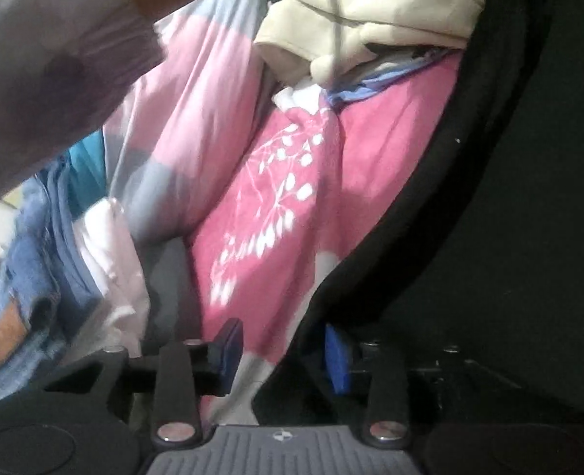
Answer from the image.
Prompt: Could you figure out which of point x=333, y=212 and point x=506, y=123 is farther away? Tell me briefly.
Response: Point x=333, y=212 is the more distant one.

Prompt: what is distance between the black garment at pixel x=568, y=179 and point x=10, y=266
Tell me briefly.
Response: That's roughly 0.355 m.

Prompt: Is the black garment at pixel x=568, y=179 more than 0.046 m from where the picture was taken? True or false?
Response: True.

Prompt: I'm trying to tell which is farther from the camera, point x=424, y=336 or point x=160, y=148. Tell me briefly.
Response: Point x=160, y=148 lies farther out.

Prompt: whats closer to the camera point x=256, y=15 or point x=10, y=266
Tell me briefly.
Response: Point x=10, y=266 is nearer.

